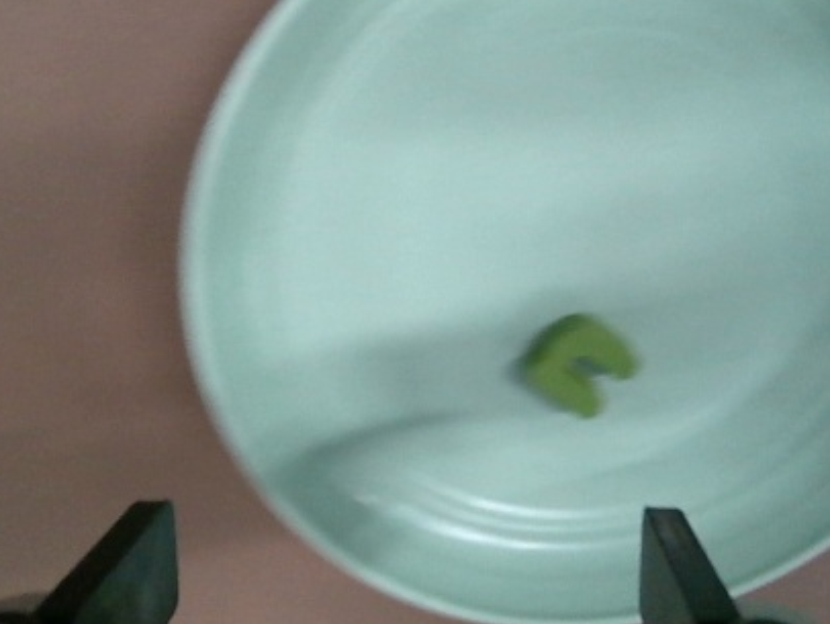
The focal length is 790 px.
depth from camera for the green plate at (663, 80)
191 mm
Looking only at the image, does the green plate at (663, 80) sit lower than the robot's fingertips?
no
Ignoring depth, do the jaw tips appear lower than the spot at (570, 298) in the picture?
yes
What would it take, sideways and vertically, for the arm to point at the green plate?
58 mm to the right, 94 mm up
